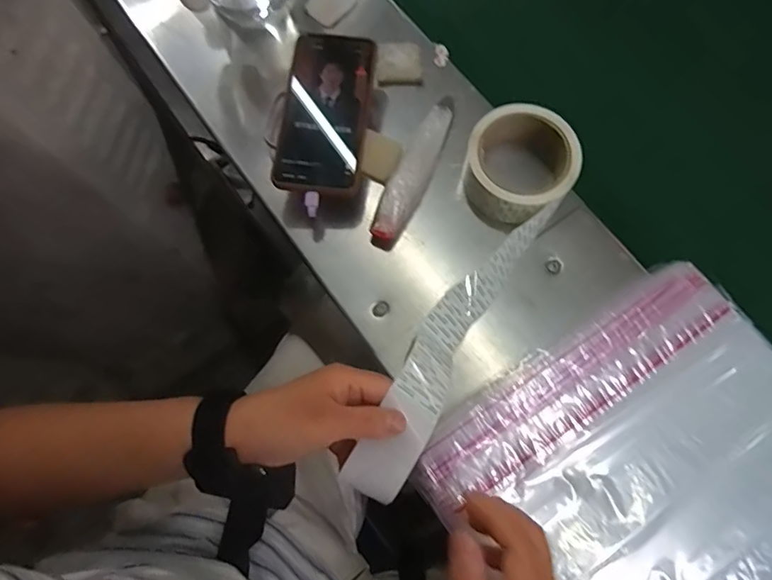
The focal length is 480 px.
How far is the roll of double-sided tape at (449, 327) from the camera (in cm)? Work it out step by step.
Opposite edges: (553, 200), (383, 504)
Physical span parallel to the image plane ≈ 28.3 cm
Span in the image = √((553 − 383)² + (504 − 200)²) = 348 px
Distance from the camera = focal length × physical span / span in the image = 480 × 28.3 / 348 = 39.0 cm
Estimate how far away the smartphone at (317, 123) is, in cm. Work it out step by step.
Opposite edges: (334, 35), (314, 191)
Physical span parallel to the image plane ≈ 14.4 cm
Span in the image = √((334 − 314)² + (191 − 35)²) = 157 px
Distance from the camera = focal length × physical span / span in the image = 480 × 14.4 / 157 = 44.0 cm
